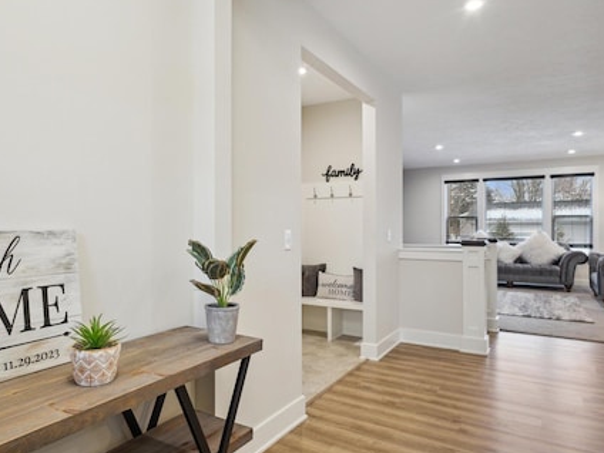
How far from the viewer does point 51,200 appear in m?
1.23

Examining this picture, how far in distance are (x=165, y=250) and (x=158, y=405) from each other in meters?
0.59

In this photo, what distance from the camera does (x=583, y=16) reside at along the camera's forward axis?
130 inches

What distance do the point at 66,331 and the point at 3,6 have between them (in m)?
0.95

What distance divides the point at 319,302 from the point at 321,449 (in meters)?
2.23

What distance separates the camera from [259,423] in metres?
2.23

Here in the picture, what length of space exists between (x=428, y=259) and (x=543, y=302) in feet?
12.0

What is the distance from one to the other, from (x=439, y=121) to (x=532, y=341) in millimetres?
3195

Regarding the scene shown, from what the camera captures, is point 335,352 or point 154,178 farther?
point 335,352

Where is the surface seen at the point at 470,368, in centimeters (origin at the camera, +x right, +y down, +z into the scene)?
(141, 121, 372)

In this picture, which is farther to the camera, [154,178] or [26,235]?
[154,178]

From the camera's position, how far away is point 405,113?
5.89m

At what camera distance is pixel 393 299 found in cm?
444

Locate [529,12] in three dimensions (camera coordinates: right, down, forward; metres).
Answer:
(1.55, -1.47, 3.17)

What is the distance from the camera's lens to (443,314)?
436 cm

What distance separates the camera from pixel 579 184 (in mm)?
9840

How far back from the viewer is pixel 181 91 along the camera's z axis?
5.77ft

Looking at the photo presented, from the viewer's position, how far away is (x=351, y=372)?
3.51 meters

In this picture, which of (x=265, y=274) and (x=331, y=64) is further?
(x=331, y=64)

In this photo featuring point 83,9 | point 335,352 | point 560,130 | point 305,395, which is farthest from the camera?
point 560,130

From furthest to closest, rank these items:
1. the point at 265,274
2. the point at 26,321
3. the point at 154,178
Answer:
the point at 265,274
the point at 154,178
the point at 26,321

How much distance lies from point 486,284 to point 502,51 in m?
2.48

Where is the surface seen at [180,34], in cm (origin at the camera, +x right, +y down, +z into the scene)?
(-52, -80, 176)
